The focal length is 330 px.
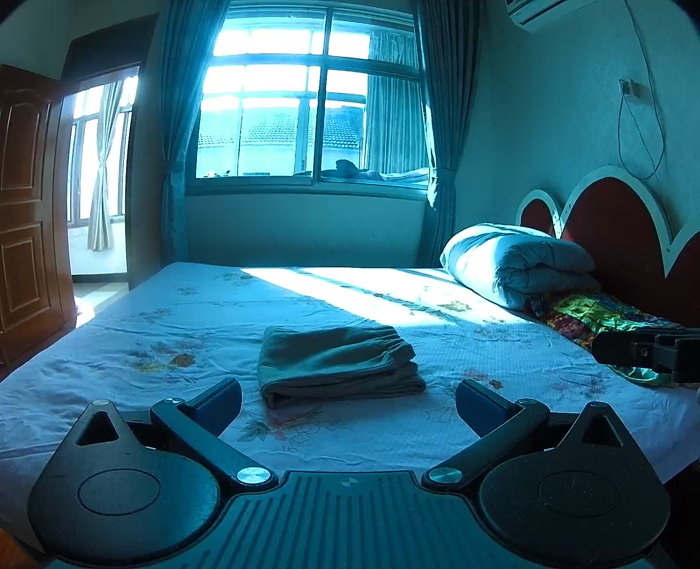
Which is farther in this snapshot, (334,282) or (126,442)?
(334,282)

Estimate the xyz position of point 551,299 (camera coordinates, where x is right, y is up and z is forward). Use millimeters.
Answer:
(721, 18, 1019)

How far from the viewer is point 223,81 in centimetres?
173.5

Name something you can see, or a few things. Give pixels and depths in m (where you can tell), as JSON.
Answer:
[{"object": "rolled grey-white duvet", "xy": [512, 263], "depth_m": 1.048}, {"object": "red headboard", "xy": [621, 215], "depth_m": 0.956}, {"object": "olive-green pants", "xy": [337, 366], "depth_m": 0.593}, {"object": "window", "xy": [311, 118]}, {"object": "colourful cloth", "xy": [604, 315], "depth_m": 0.804}]

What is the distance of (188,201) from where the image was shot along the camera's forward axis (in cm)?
177.5

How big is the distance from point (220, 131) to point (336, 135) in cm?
84.4

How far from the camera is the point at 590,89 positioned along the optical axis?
3.227 feet

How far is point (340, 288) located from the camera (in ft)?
4.039

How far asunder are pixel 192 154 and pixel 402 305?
165.5 cm

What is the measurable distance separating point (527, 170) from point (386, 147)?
1.092 m

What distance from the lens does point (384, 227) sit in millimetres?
2072

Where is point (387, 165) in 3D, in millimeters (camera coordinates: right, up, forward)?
(283, 1052, 2327)

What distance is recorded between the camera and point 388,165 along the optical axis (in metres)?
2.328

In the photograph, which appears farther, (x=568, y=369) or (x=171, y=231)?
(x=171, y=231)

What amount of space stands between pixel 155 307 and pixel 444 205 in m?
1.780

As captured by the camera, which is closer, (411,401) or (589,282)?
(411,401)

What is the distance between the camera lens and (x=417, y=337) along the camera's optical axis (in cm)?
81.2

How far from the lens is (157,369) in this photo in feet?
1.908
